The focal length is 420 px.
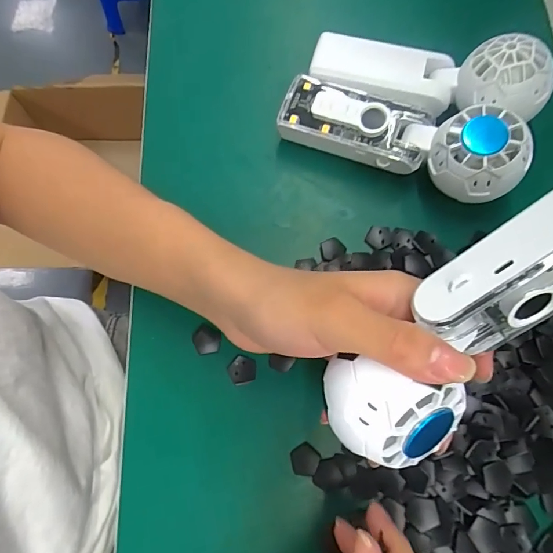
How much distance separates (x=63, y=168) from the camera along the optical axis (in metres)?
0.282

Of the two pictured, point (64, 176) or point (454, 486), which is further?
point (64, 176)

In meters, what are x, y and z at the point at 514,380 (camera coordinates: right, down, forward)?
(0.154, 0.067, 0.274)

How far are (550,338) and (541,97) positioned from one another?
0.164m

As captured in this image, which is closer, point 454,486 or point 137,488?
point 454,486

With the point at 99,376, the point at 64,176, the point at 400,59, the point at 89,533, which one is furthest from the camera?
the point at 99,376

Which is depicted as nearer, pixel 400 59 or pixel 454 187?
pixel 454 187

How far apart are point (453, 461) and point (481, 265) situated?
141 mm

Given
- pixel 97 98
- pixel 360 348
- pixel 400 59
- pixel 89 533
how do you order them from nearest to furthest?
pixel 360 348 → pixel 400 59 → pixel 89 533 → pixel 97 98

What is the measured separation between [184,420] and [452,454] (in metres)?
0.175

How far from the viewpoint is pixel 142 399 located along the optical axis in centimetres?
29.3

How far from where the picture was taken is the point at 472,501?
250 mm

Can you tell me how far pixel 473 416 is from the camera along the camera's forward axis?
0.263 metres

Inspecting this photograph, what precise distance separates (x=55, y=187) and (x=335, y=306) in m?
0.214

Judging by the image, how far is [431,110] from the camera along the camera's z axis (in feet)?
1.031

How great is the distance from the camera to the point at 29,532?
0.960 feet

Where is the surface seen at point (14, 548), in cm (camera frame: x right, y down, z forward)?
(-17.3, 18.0, 28.1)

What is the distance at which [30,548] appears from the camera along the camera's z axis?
0.297 metres

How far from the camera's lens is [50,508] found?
0.979 feet

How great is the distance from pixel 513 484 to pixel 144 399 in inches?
9.45

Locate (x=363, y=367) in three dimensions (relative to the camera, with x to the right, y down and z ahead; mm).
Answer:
(38, 40, 186)

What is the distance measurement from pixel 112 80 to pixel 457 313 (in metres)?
1.113

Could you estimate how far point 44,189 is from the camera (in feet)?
0.949
